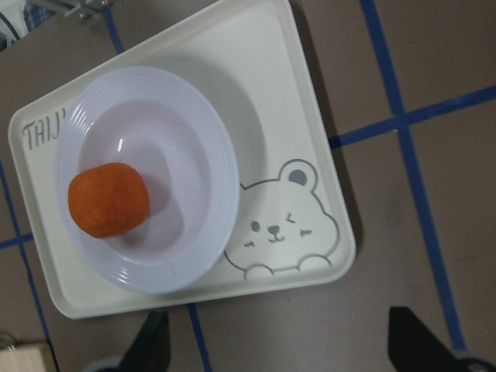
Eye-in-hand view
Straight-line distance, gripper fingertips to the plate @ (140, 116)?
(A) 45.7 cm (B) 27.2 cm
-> B
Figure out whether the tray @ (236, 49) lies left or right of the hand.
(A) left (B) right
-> A
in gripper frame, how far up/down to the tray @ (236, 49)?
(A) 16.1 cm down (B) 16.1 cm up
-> B
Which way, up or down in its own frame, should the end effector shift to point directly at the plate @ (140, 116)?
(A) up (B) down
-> A
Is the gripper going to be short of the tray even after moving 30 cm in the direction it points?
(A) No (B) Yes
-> A
